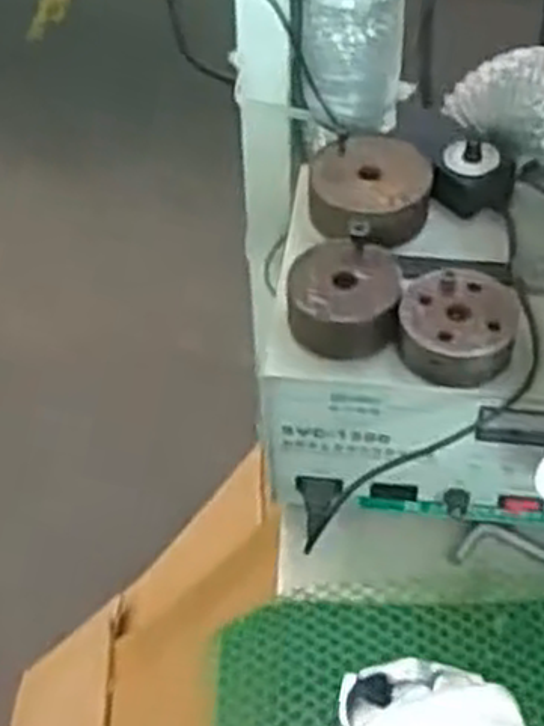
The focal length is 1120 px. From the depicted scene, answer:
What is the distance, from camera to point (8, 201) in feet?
6.340

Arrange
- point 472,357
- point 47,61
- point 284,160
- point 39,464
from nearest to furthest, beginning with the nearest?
1. point 472,357
2. point 284,160
3. point 39,464
4. point 47,61

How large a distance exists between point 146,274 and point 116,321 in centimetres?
9.0

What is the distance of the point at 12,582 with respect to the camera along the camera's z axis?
5.708 ft

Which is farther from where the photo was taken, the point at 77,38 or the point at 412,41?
the point at 77,38

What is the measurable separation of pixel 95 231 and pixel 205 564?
84.6 centimetres

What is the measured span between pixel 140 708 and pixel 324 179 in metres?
0.643

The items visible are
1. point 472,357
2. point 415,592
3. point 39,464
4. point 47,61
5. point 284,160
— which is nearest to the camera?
point 472,357

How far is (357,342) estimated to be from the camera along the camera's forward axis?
26.49 inches

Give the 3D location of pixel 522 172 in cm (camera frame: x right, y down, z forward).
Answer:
(17.7, -13.5, 77.9)

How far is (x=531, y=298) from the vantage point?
0.697 m

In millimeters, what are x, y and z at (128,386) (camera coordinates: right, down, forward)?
(-231, 38, 1831)

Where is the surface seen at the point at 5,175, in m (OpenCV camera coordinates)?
(-0.479, -0.338, 2.047)

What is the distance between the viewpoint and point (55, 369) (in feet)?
6.051

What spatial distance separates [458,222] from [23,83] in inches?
72.54

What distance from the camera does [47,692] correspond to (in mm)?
1358

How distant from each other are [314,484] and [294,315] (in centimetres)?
14.2

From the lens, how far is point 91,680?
124.0cm

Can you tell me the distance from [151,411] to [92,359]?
0.419 feet

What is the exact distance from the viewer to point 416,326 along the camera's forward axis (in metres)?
0.653

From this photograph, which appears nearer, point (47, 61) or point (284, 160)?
point (284, 160)

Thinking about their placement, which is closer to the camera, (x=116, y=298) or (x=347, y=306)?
(x=347, y=306)

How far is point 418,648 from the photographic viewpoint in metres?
0.698
